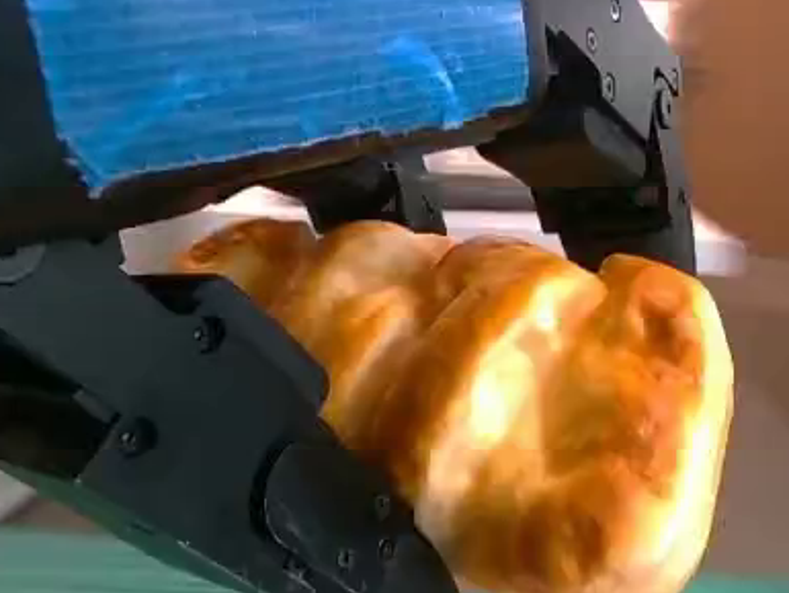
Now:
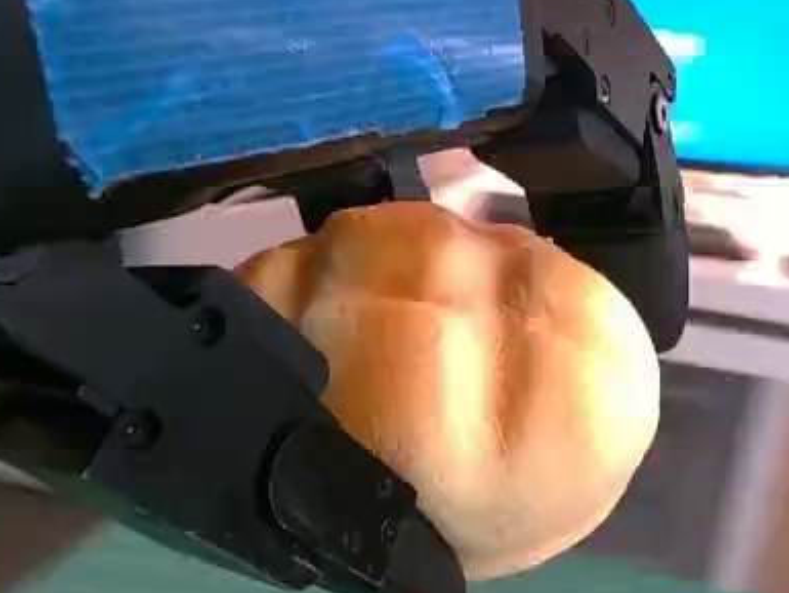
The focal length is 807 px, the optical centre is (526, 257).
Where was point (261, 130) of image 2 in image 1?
on the gripper
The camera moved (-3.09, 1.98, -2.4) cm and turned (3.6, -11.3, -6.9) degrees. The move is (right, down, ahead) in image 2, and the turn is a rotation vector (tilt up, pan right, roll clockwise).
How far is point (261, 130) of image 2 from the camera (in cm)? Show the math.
Match in image 1: it moves with the camera, so can't triangulate
Depth: about 6.5 cm
